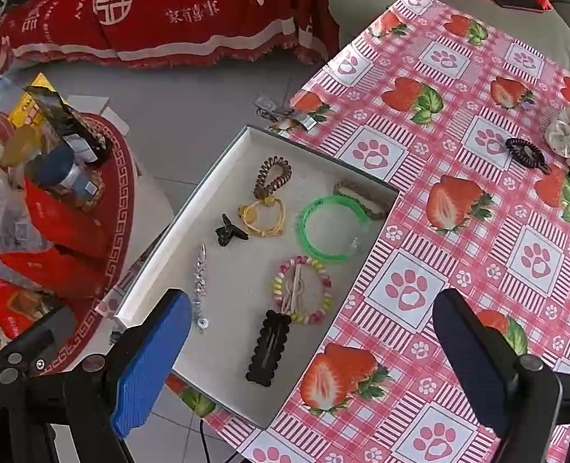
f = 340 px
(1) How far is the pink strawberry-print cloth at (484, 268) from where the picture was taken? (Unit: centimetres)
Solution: ~34.0 centimetres
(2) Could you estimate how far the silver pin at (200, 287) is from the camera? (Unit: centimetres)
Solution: ~37.3 centimetres
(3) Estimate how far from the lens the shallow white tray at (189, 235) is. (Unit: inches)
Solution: ~15.9 inches
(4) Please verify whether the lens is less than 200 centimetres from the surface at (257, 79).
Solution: Yes
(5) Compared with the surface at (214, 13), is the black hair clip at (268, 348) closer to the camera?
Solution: Yes
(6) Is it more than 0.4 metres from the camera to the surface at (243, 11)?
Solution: Yes
